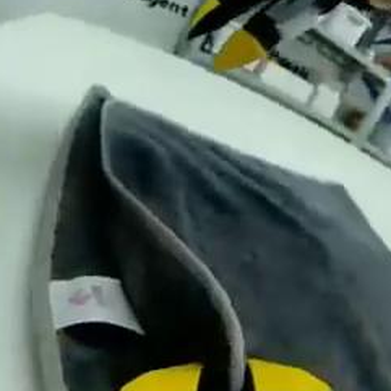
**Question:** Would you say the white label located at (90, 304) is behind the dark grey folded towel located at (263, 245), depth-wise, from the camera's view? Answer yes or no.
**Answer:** No

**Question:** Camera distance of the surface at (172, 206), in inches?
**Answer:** Roughly 8.5 inches

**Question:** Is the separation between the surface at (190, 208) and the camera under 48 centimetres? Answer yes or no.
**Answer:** Yes

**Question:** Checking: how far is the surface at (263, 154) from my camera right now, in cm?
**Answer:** Roughly 47.7 centimetres

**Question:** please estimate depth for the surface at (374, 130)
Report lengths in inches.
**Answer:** Roughly 117.9 inches

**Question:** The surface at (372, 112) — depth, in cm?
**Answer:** Roughly 241.7 centimetres

